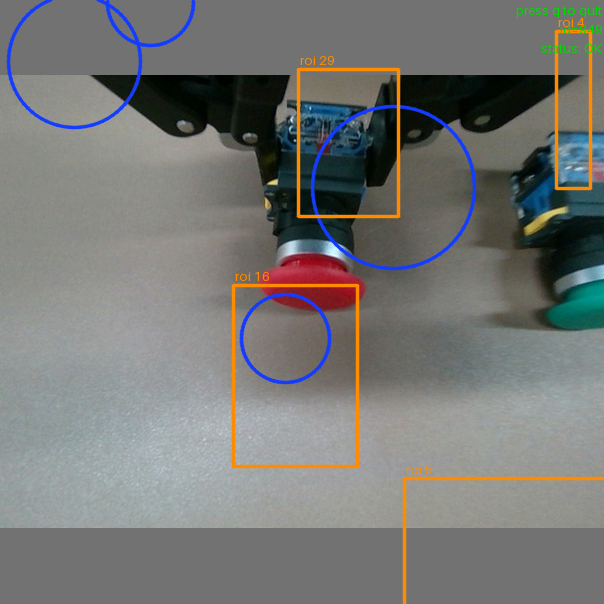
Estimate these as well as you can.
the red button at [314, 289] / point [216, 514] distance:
0.089 meters
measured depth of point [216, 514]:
0.132 meters
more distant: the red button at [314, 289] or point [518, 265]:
Point [518, 265]
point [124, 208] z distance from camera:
0.161 meters
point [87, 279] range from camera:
0.152 meters
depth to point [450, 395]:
0.146 meters
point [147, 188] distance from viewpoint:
0.164 meters
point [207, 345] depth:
0.147 meters
